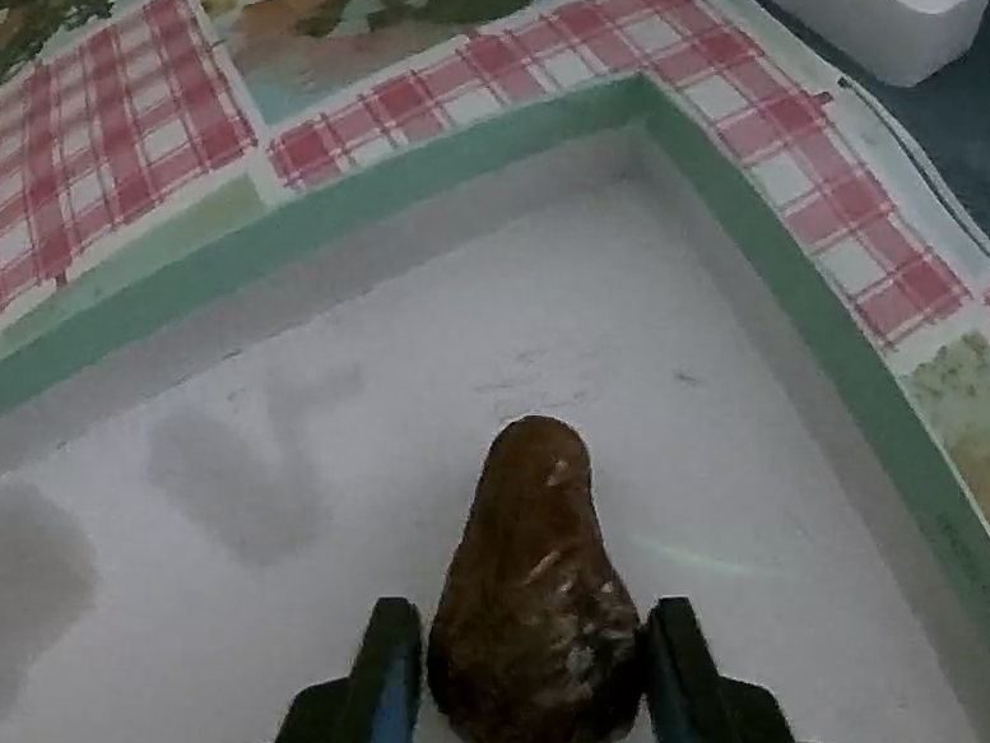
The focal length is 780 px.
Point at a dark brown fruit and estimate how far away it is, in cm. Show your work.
Pixel: (533, 658)
Edges: (441, 597), (620, 581)
Span in pixels = √((620 - 441)² + (597 - 581)²) = 180 px
Actual span ≈ 2.6 cm
Depth = focal length × actual span / span in pixels = 780 × 2.6 / 180 = 11.3 cm
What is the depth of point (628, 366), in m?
0.155
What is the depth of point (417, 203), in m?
0.154
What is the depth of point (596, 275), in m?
0.163
